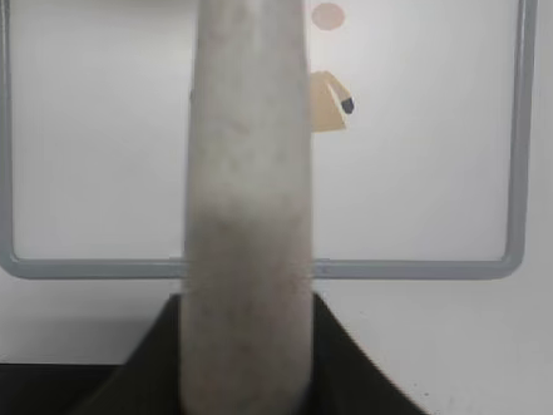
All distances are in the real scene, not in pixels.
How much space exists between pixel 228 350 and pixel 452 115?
0.679 ft

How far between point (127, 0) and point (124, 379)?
199mm

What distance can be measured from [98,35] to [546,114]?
7.53 inches

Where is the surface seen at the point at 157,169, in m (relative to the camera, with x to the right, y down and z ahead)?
(-0.050, -0.016, 0.255)

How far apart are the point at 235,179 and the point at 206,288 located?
1.6 centimetres

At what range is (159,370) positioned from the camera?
3.48 inches

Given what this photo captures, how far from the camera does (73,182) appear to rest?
253 mm

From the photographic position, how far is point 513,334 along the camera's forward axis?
278mm

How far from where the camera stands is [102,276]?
25.8cm

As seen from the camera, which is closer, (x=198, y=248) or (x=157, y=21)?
(x=198, y=248)

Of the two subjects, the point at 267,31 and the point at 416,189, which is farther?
the point at 416,189

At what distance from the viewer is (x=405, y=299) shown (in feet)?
0.897

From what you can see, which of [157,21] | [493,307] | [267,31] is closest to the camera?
[267,31]

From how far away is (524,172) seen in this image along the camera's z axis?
0.883ft

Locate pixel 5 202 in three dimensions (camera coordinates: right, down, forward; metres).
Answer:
(-0.112, -0.002, 0.252)

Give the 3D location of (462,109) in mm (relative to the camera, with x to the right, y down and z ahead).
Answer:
(78, -41, 265)

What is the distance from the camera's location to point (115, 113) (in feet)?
0.828

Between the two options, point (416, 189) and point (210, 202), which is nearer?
point (210, 202)

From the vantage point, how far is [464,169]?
267 millimetres

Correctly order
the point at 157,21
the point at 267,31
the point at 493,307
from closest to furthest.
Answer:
the point at 267,31 → the point at 157,21 → the point at 493,307

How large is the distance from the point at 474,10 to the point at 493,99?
38 millimetres

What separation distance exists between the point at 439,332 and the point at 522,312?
1.48 inches

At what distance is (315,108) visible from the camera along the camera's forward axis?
25.9cm
